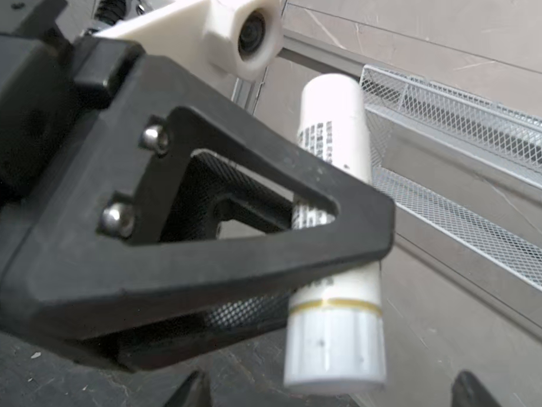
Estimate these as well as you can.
Input: Give me the range from the camera to the point at x=55, y=143.
A: 10.2 cm B: 7.1 cm
Output: A
Input: distance from camera to the point at x=95, y=222?
A: 9.3 cm B: 5.6 cm C: 3.4 cm
Output: A
Input: Could you tell me how far apart the point at x=449, y=266 and the point at x=173, y=102 really are?
A: 27.5 cm B: 49.0 cm C: 8.7 cm D: 15.4 cm
Output: B
